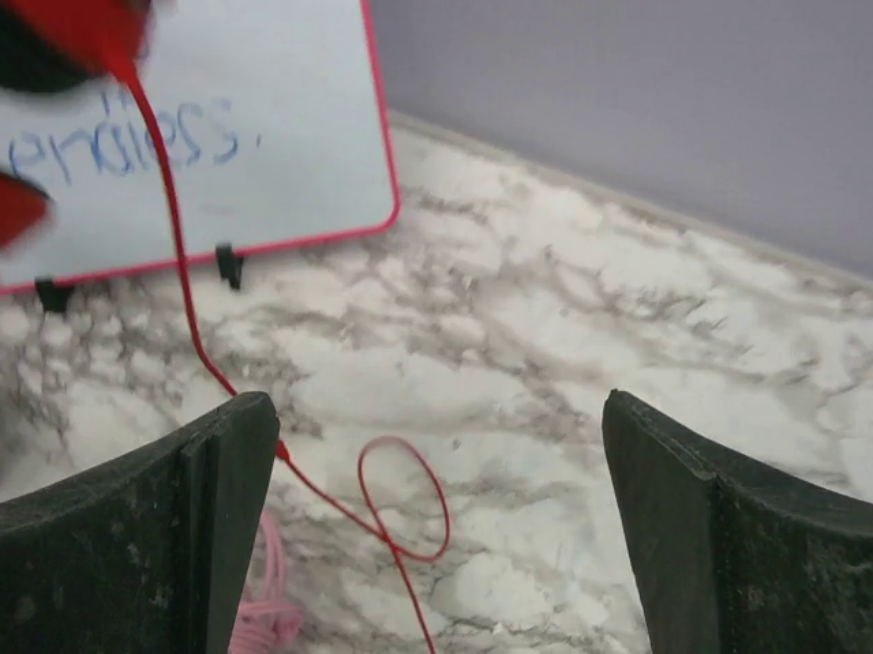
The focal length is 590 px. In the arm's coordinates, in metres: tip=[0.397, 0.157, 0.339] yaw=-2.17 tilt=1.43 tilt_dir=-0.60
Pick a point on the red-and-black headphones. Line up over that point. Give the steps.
Red-and-black headphones: pixel (34, 47)
Spot straight below the gripper: (442, 591)
Gap right in the image ~ -0.102 m
Gap up in the image ~ 0.077 m
Image right, in the arm's axes = (cos(yaw), sin(yaw)) = (cos(-2.17), sin(-2.17)) = (-0.564, -0.826)
Image up, in the arm's axes = (-sin(yaw), cos(yaw)) = (0.826, -0.564)
Move = gap right * image right + gap up * image up = -0.102 * (-0.564, -0.826) + 0.077 * (0.826, -0.564) = (0.121, 0.041) m
Target = tip + move = (0.397, 0.157) + (0.121, 0.041) = (0.518, 0.198) m
Distance to move = sqrt(0.121**2 + 0.041**2) = 0.128 m
Lined up before moving (within 0.02 m)? 0.128 >= 0.02, so no
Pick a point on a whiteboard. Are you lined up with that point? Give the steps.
Whiteboard: pixel (259, 68)
Spot straight below the gripper: (442, 591)
Gap right in the image ~ -0.149 m
Gap up in the image ~ 0.363 m
Image right, in the arm's axes = (cos(yaw), sin(yaw)) = (cos(-2.17), sin(-2.17)) = (-0.564, -0.826)
Image up, in the arm's axes = (-sin(yaw), cos(yaw)) = (0.826, -0.564)
Move = gap right * image right + gap up * image up = -0.149 * (-0.564, -0.826) + 0.363 * (0.826, -0.564) = (0.384, -0.082) m
Target = tip + move = (0.397, 0.157) + (0.384, -0.082) = (0.781, 0.075) m
Distance to move = sqrt(0.384**2 + (-0.082)**2) = 0.393 m
Lined up (within 0.02 m)? 0.393 >= 0.02, so no
